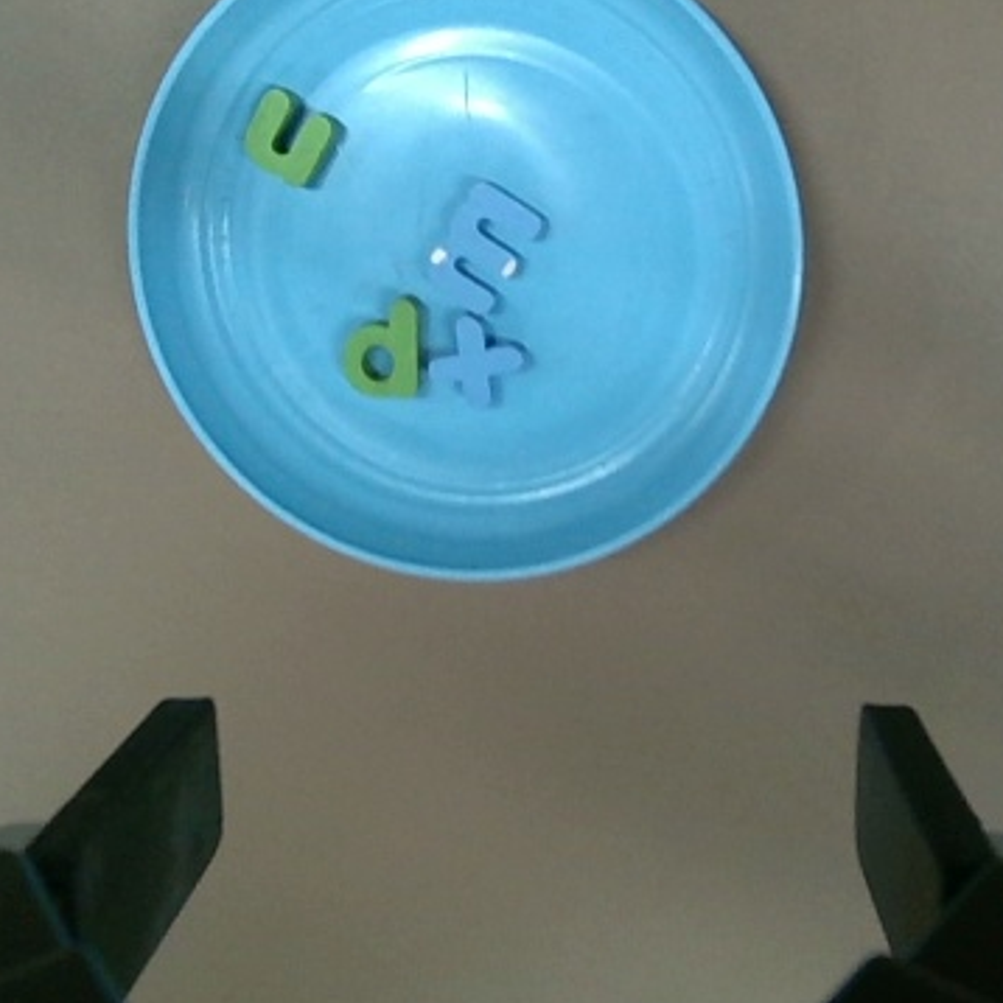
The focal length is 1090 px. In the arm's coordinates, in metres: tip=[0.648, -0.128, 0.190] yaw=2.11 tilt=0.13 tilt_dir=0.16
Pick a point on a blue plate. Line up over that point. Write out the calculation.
Blue plate: at (514, 138)
Where the gripper would land: (600, 431)
Offset right in the picture ≈ -0.024 m
Offset up in the picture ≈ 0.092 m
Picture right, in the arm's axes = (cos(yaw), sin(yaw)) = (cos(2.11), sin(2.11)) = (-0.513, 0.858)
Picture up, in the arm's axes = (-sin(yaw), cos(yaw)) = (-0.858, -0.513)
Move = offset right * picture right + offset up * picture up = -0.024 * (-0.513, 0.858) + 0.092 * (-0.858, -0.513) = (-0.067, -0.068) m
Goal = tip + move = (0.648, -0.128) + (-0.067, -0.068) = (0.581, -0.196) m
Length of the move = sqrt((-0.067)^2 + (-0.068)^2) = 0.095 m
Lined up already (within 0.02 m)? 0.095 >= 0.02, so no
